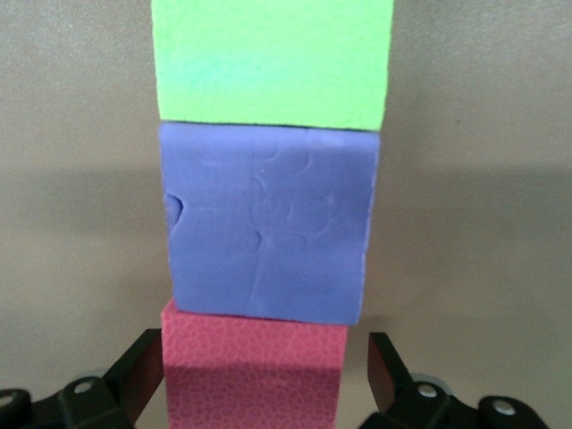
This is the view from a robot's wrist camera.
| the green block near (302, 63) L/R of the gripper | right |
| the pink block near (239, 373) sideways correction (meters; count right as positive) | -0.007 |
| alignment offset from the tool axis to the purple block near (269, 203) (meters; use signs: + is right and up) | +0.005, +0.072 |
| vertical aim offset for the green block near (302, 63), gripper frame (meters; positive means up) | +0.108 |
